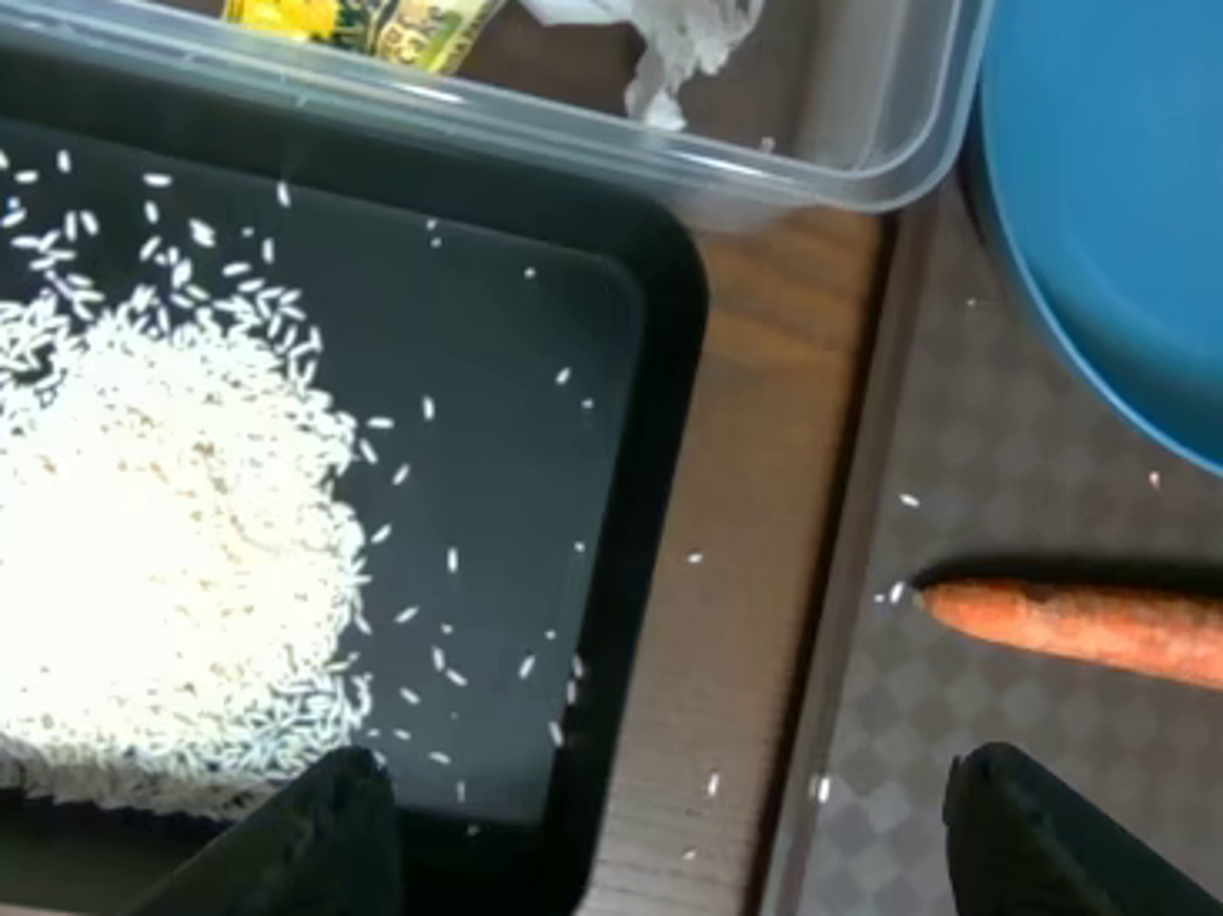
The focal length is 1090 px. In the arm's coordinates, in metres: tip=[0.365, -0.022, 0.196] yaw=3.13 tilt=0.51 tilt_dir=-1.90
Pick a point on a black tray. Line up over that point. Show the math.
Black tray: pixel (539, 483)
Where the gripper would land: (532, 564)
Gap right in the image ≈ 0.002 m
Gap up in the image ≈ 0.021 m
Image right, in the arm's axes = (cos(yaw), sin(yaw)) = (cos(3.13), sin(3.13)) = (-1.000, 0.012)
Image up, in the arm's axes = (-sin(yaw), cos(yaw)) = (-0.012, -1.000)
Move = gap right × image right + gap up × image up = 0.002 × (-1.000, 0.012) + 0.021 × (-0.012, -1.000) = (-0.002, -0.021) m
Target = tip + move = (0.365, -0.022) + (-0.002, -0.021) = (0.363, -0.043) m
Distance to move = √((-0.002)² + (-0.021)²) = 0.021 m
Lined up before moving (within 0.02 m)? 0.021 ≥ 0.02, so no
